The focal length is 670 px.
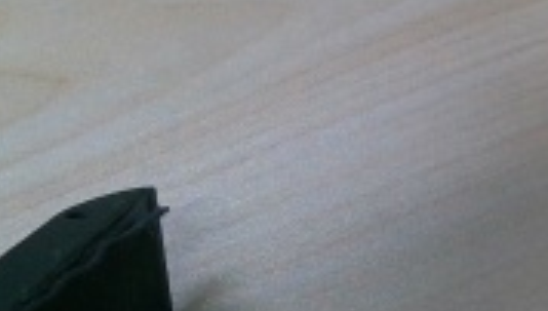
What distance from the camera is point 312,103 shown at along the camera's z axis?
12.2 cm

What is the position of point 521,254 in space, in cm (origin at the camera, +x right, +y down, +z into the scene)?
(3.9, 1.6, 10.1)

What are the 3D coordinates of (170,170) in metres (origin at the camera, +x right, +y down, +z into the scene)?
(-0.017, 0.003, 0.120)

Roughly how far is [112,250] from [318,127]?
4.9 cm

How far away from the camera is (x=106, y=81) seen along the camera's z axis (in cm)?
13.1

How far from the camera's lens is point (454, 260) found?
0.336 ft

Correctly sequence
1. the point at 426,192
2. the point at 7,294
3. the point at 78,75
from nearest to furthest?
1. the point at 7,294
2. the point at 426,192
3. the point at 78,75

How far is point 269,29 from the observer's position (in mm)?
132

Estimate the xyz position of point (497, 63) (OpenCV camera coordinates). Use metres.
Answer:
(0.041, -0.017, 0.119)

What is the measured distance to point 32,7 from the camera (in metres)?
0.14

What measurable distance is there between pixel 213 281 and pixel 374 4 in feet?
0.20

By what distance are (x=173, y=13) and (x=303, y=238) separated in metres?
0.06

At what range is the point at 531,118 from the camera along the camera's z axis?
0.11 meters

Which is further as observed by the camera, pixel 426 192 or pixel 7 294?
pixel 426 192

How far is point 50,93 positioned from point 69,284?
0.217ft

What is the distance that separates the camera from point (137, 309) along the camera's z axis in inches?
3.33

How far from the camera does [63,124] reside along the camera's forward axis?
0.420 feet

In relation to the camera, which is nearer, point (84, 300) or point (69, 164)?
point (84, 300)

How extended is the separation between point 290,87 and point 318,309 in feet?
0.14

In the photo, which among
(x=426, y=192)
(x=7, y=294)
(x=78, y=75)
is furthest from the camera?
(x=78, y=75)

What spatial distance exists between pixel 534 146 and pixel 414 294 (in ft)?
0.11

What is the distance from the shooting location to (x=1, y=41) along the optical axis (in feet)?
0.46
